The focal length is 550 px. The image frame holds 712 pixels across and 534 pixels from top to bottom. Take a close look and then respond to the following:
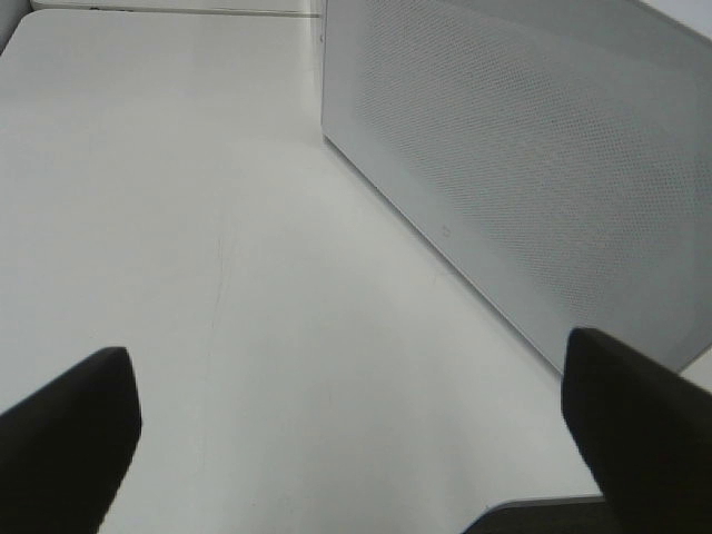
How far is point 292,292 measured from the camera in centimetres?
43.4

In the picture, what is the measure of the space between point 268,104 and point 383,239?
0.212m

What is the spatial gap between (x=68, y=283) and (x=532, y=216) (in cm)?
34.5

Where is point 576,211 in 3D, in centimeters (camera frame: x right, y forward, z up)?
(12.8, 31.7, 1.8)

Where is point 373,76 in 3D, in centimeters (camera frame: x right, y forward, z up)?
(1.5, 42.8, 13.0)

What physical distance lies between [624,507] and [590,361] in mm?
26

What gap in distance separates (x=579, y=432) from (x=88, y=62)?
25.09 inches

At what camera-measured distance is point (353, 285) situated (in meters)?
0.442

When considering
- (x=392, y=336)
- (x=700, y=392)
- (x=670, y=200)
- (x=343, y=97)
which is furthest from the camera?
(x=343, y=97)

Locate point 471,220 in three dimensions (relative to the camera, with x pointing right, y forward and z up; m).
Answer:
(0.086, 0.403, 0.016)

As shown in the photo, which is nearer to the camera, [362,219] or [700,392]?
[700,392]

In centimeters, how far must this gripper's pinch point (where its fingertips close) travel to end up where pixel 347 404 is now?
27.0

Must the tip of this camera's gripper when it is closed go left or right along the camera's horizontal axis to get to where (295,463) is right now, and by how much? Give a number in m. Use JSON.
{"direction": "left", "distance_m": 0.037}

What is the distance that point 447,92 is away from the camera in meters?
0.367

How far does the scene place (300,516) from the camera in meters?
0.333

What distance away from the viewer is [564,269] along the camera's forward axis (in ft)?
1.131

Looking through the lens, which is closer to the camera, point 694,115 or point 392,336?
point 694,115

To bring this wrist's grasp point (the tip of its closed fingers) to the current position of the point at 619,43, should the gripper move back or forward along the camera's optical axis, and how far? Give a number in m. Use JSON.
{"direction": "forward", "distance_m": 0.137}

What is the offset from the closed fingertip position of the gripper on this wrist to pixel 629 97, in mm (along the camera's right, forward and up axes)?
(131, 143, 101)

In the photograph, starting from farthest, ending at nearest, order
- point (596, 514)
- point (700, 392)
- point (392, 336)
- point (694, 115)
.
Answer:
1. point (392, 336)
2. point (596, 514)
3. point (694, 115)
4. point (700, 392)

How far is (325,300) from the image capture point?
0.430 meters

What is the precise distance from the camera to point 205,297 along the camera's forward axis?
1.395ft

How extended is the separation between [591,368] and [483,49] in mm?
260

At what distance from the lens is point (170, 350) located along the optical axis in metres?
0.395

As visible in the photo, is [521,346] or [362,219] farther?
[362,219]

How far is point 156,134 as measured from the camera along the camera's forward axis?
53.8cm

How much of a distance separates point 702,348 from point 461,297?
18.2cm
